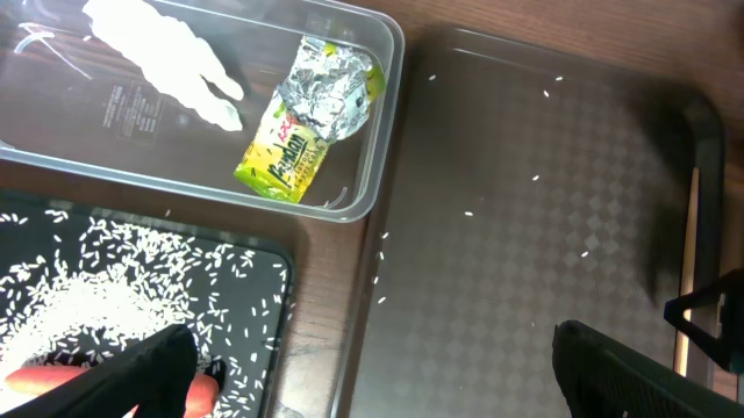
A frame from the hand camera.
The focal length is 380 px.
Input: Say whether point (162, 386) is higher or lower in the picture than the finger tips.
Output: In the picture, point (162, 386) appears lower than the finger tips.
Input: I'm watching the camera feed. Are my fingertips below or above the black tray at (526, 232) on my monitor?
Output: In the camera image, the fingertips are below the black tray at (526, 232).
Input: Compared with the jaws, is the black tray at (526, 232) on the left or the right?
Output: Going by the photo, right.
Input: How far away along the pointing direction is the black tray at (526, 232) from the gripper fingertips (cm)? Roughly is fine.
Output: Something like 21 cm.
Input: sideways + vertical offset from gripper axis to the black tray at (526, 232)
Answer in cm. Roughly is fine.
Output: You'd move 13 cm to the right and 8 cm down.
